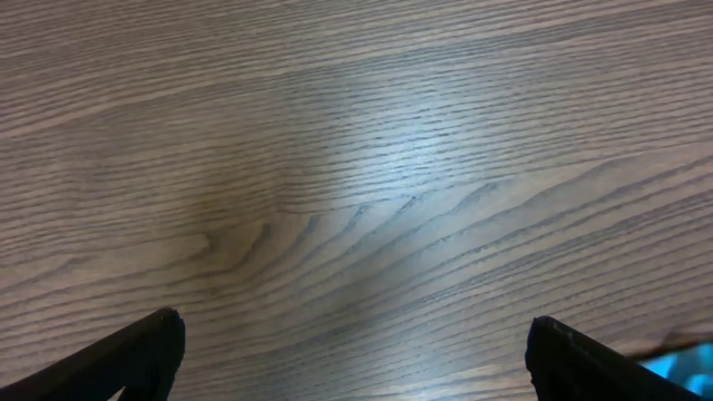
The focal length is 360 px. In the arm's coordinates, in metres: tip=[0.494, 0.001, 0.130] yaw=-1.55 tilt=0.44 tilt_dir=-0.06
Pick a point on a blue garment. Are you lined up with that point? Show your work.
Blue garment: at (682, 362)
Spot straight below the gripper: (347, 251)
Offset right in the image ~ 0.224 m
Offset up in the image ~ -0.074 m
Image right, in the arm's axes = (cos(yaw), sin(yaw)) = (cos(-1.55), sin(-1.55)) = (0.021, -1.000)
Image up, in the arm's axes = (-sin(yaw), cos(yaw)) = (1.000, 0.021)
Move = offset right * image right + offset up * image up = 0.224 * (0.021, -1.000) + (-0.074) * (1.000, 0.021) = (-0.069, -0.226) m
Goal = tip + move = (0.494, 0.001) + (-0.069, -0.226) = (0.425, -0.225) m
Distance to move = sqrt((-0.069)**2 + (-0.226)**2) = 0.236 m
Lined up (within 0.02 m)? 0.236 >= 0.02, so no
